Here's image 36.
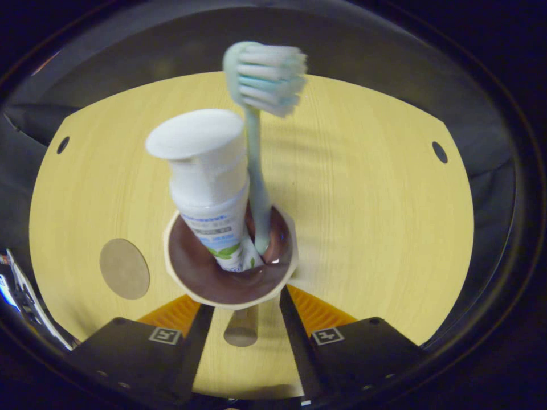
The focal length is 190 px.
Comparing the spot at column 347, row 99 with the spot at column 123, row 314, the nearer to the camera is the spot at column 123, row 314.
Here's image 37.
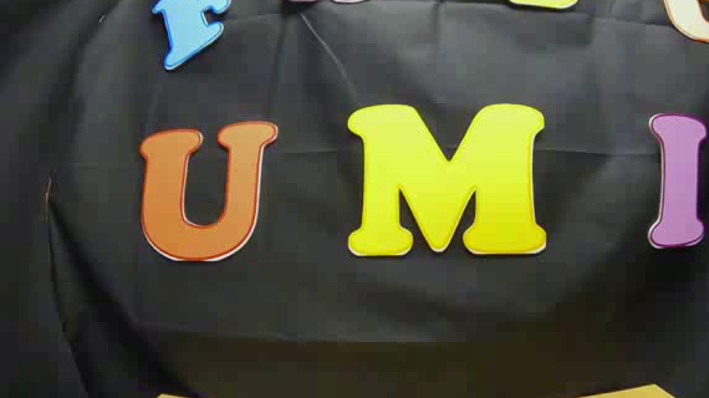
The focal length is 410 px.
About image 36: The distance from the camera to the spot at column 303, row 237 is 196mm.
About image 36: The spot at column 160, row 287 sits 166mm from the camera.
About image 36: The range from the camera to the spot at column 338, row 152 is 222mm.
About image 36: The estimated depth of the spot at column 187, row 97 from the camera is 227mm.
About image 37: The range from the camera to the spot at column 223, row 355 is 680mm.
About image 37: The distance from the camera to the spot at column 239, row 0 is 818mm.
